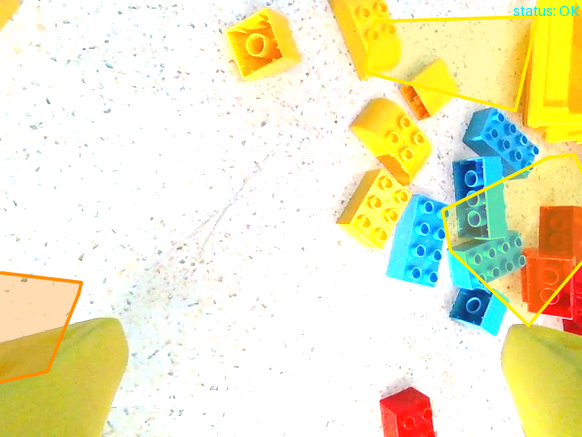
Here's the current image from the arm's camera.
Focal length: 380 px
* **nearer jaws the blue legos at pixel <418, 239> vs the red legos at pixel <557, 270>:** The blue legos.
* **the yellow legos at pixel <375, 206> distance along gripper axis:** 162 millimeters.
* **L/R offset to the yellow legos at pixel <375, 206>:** Right 42 millimeters.
